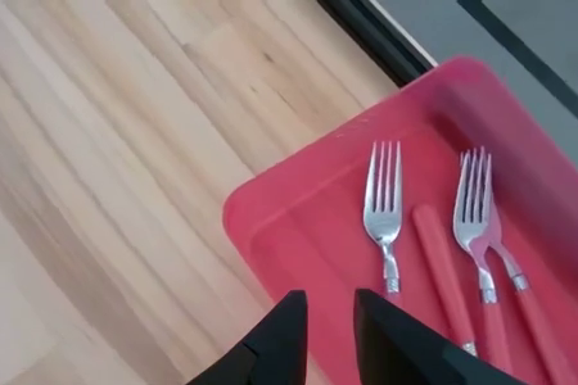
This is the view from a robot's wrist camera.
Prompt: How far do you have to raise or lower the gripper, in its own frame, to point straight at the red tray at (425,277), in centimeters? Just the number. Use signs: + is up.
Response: -7.0

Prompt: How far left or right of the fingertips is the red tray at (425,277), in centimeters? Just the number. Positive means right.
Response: +7.6

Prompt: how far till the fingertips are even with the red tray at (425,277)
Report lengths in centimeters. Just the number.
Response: 15.4

